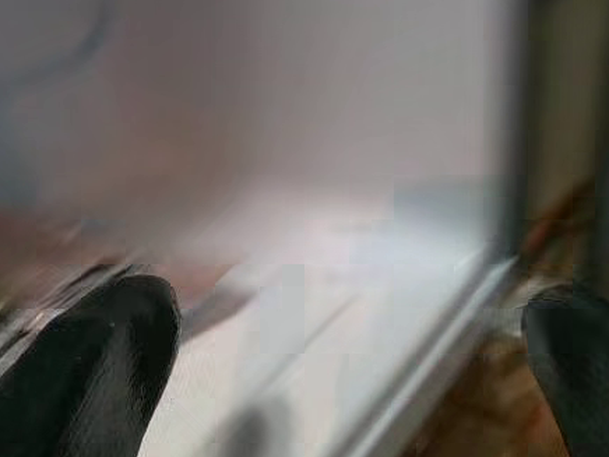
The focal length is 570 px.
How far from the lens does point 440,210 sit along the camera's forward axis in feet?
0.632

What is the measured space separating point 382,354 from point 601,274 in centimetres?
7.3

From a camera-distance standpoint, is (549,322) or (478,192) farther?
(478,192)

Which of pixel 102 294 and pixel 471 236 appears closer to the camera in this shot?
pixel 102 294

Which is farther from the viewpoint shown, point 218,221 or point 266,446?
point 218,221

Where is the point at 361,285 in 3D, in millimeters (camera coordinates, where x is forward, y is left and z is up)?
(209, -21, -22)

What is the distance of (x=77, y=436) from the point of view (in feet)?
0.209

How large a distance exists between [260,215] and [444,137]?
0.313 feet

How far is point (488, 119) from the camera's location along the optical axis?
166 millimetres

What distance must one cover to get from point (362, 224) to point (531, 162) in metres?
0.067

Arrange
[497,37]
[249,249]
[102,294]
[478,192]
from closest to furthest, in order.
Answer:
1. [102,294]
2. [497,37]
3. [478,192]
4. [249,249]

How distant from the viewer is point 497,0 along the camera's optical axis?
0.147 m

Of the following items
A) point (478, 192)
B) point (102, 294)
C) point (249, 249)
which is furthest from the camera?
point (249, 249)

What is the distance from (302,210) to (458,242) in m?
0.068

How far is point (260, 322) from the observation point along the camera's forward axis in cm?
20.2

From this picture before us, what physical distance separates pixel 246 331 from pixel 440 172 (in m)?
0.086

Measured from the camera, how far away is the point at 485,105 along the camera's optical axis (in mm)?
164

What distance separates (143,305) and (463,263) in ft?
0.447

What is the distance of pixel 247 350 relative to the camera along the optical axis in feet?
0.629

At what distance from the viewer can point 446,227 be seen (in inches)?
7.63

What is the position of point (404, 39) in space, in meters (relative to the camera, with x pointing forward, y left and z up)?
(0.169, -0.030, 0.055)

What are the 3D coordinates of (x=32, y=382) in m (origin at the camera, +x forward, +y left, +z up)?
(0.065, 0.031, -0.018)

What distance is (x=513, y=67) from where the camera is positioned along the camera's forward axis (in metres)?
0.155
